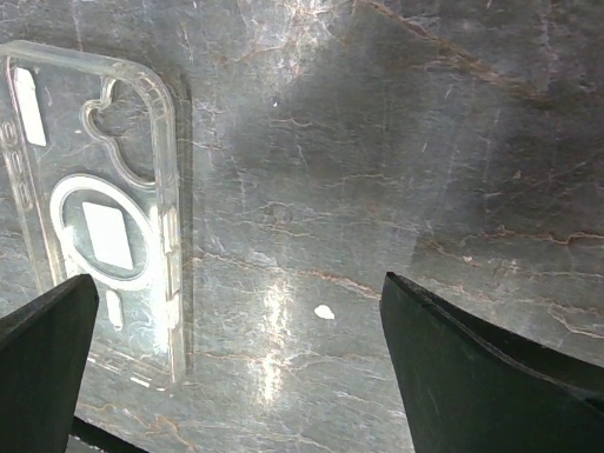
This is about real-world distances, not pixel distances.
> Can you measure point column 407, row 452 to point column 113, row 33? A rough figure will do.
191 millimetres
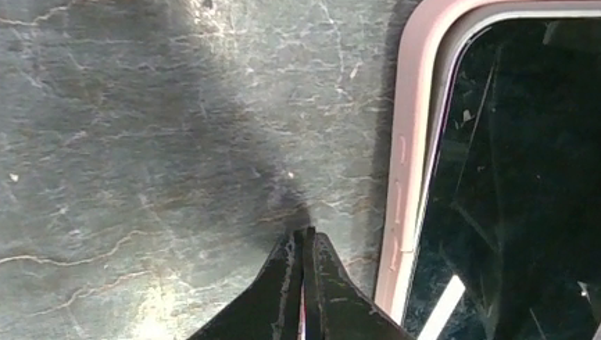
> Can you measure point column 117, row 83 to point column 164, row 45? A rough figure will do.
12 millimetres
